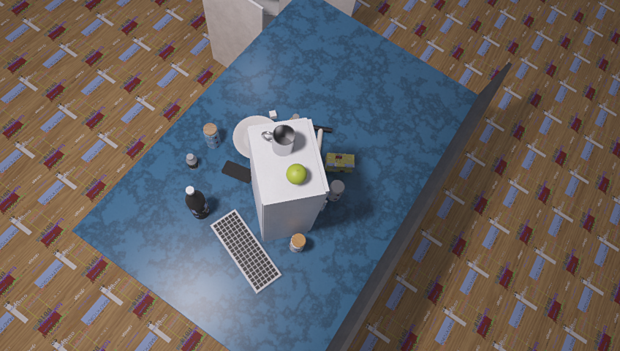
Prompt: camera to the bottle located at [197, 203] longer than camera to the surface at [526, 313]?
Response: no

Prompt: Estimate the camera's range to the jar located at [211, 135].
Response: 1.75 m

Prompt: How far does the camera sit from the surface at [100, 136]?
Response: 2.58 m

